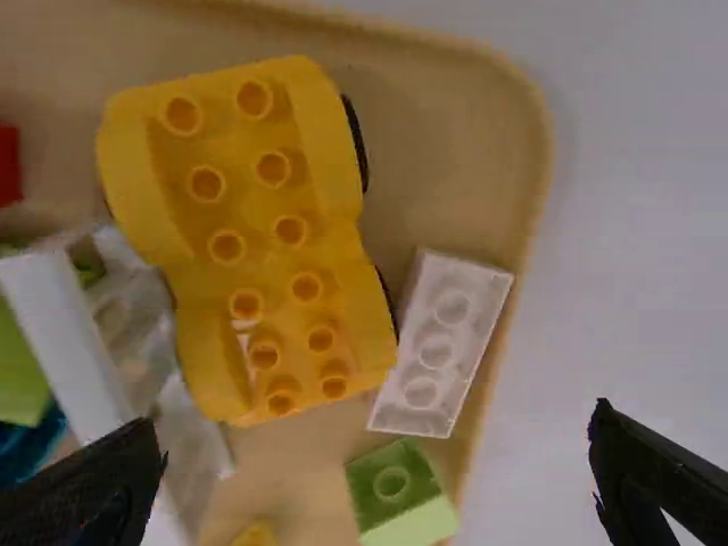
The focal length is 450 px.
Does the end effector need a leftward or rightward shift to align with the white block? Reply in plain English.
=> The answer is right.
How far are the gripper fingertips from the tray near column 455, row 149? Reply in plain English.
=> 9.2 centimeters.
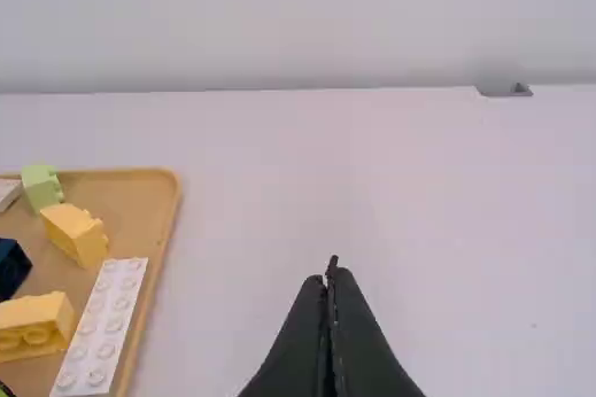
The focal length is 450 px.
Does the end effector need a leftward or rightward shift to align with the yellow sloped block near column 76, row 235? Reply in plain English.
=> The answer is left.
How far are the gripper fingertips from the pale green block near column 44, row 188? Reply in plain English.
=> 35.8 centimeters.
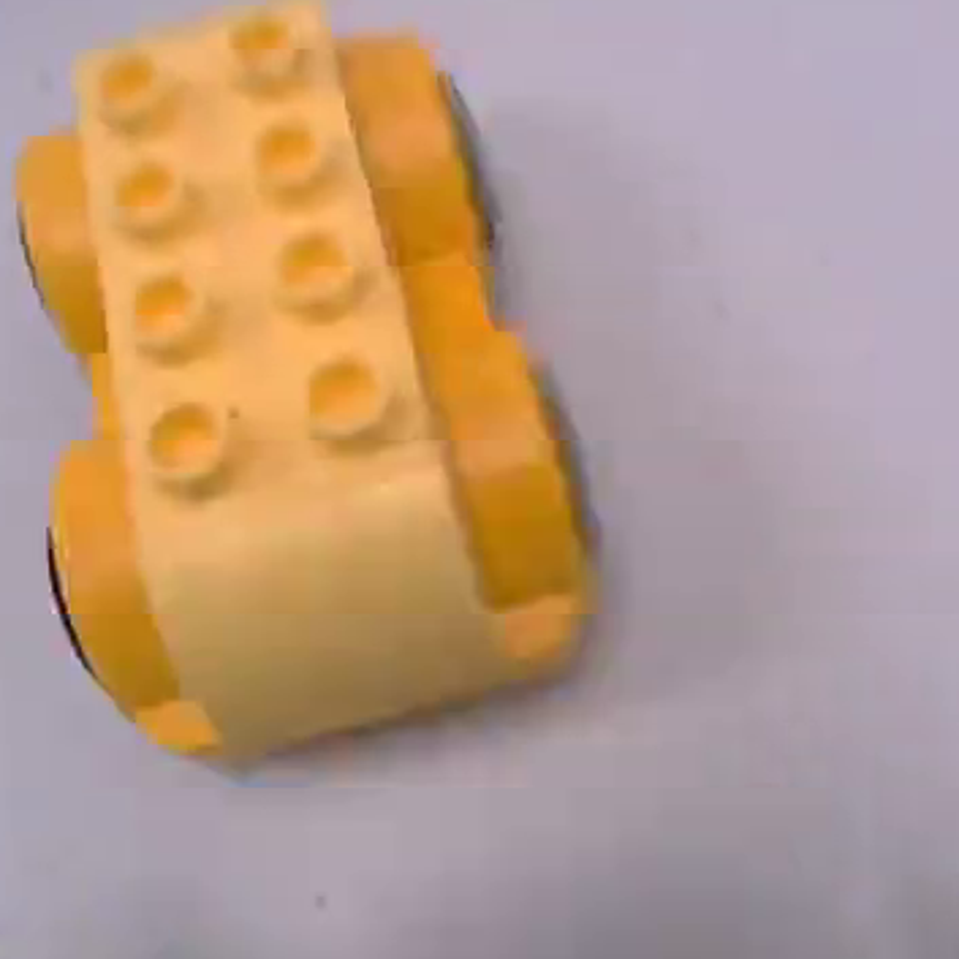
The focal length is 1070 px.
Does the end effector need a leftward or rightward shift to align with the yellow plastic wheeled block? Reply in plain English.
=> The answer is left.
